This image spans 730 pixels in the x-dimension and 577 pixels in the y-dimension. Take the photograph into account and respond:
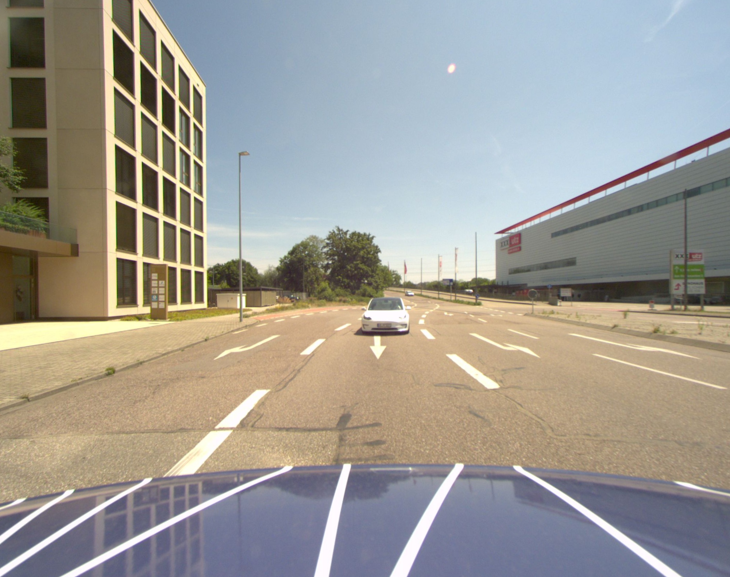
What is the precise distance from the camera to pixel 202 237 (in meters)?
32.3

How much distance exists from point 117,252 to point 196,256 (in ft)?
35.6

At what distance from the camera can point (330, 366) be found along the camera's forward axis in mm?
7806

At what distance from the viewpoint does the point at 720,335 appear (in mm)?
11666

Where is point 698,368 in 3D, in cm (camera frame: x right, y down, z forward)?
(699, 170, 736)

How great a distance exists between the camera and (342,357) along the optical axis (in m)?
8.72

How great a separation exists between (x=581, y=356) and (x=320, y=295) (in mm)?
49424

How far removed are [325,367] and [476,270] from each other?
49.5m

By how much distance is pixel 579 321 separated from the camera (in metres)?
17.2

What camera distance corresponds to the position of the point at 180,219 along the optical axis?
27.8 meters

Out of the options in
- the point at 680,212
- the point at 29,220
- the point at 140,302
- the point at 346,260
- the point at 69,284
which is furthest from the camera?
the point at 680,212

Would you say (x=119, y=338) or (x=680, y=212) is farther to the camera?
(x=680, y=212)

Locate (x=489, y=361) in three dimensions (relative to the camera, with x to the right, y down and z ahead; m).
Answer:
(2.93, 1.75, 8.09)

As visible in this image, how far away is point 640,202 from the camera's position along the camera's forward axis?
8095cm

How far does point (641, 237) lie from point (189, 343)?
98654 millimetres

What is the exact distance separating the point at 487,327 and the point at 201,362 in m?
12.8

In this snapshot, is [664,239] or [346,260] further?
[664,239]

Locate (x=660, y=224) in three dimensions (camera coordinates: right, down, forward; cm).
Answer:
(6313, -1356, 7580)

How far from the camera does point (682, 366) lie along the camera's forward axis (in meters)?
7.50

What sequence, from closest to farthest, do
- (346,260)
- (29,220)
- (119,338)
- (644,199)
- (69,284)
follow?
(119,338), (29,220), (69,284), (346,260), (644,199)

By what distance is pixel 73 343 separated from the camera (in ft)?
36.7

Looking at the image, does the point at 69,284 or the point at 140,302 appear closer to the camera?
the point at 69,284

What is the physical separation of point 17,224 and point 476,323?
81.2 ft
